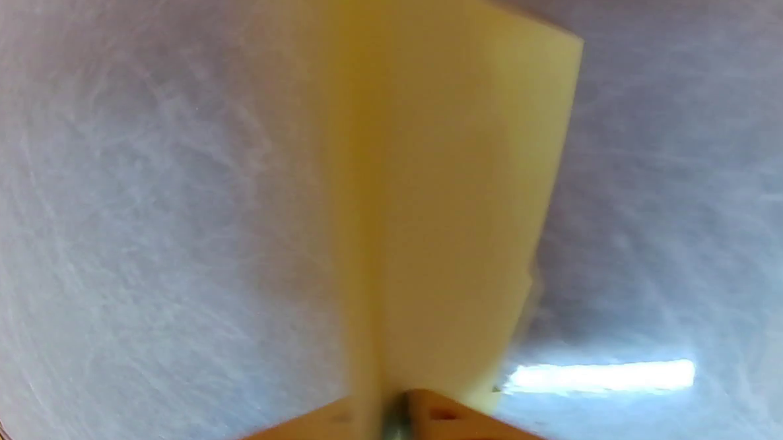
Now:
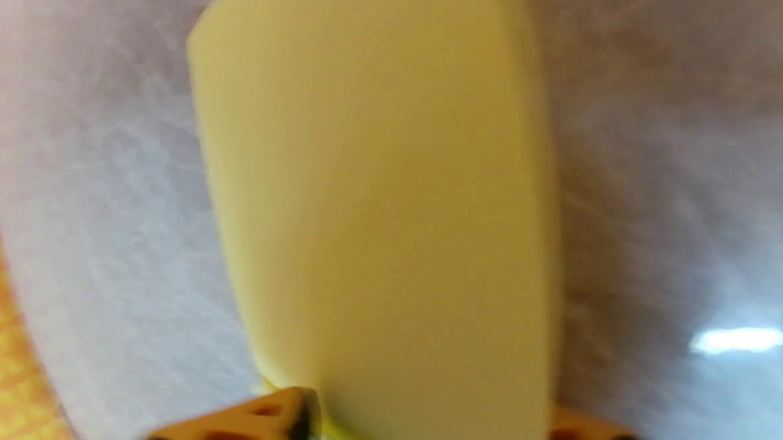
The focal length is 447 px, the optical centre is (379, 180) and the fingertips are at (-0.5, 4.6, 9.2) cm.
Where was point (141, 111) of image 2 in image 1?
[154, 129]
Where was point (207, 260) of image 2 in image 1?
[217, 273]
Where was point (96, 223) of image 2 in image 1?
[79, 230]
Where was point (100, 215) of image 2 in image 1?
[86, 223]
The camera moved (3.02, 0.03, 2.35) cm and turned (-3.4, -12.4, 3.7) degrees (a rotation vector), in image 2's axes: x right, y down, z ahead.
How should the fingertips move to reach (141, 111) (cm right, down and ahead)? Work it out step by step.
Match in image 1: (154, 129)
Lens distortion: small
Corrected for the turn = (154, 129) rotated by (3.4, 12.4, -3.7) degrees = (260, 118)
Shift in x = 260 - 141 = 119 px
Pixels from centre = 260 - 379 = -119 px
Depth = (focal length × move right - pixels from centre × move ahead) / shift = (447 × 3.02 - (-119) × 2.35) / 119 = (1349.94 - (-279.65)) / 119 = 1629.59 / 119 = 13.7 cm
Right of the camera ≈ -8.3 cm
Down from the camera ≈ -2.4 cm
From the fingertips = (right, down, depth) - fingertips = (-8.3, -2.4, 13.7) - (-0.5, 4.6, 9.2) = (-7.8, -7.0, 4.5) cm
Would the fingertips close on that exact spot? no
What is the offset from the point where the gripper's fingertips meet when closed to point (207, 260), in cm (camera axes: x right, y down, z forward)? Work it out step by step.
Match in image 1: (217, 273)
Lens distortion: small
Corrected for the turn = (217, 273) rotated by (3.4, 12.4, -3.7) degrees = (326, 248)
Shift in x = 326 - 207 = 119 px
Pixels from centre = 326 - 379 = -53 px
Depth = (focal length × move right - pixels from centre × move ahead) / shift = (447 × 3.02 - (-53) × 2.35) / 119 = (1349.94 - (-124.55)) / 119 = 1474.49 / 119 = 12.4 cm
Right of the camera ≈ -5.1 cm
Down from the camera ≈ 2.4 cm
From the fingertips = (right, down, depth) - fingertips = (-5.1, 2.4, 12.4) - (-0.5, 4.6, 9.2) = (-4.6, -2.2, 3.2) cm
Would the fingertips close on that exact spot? no
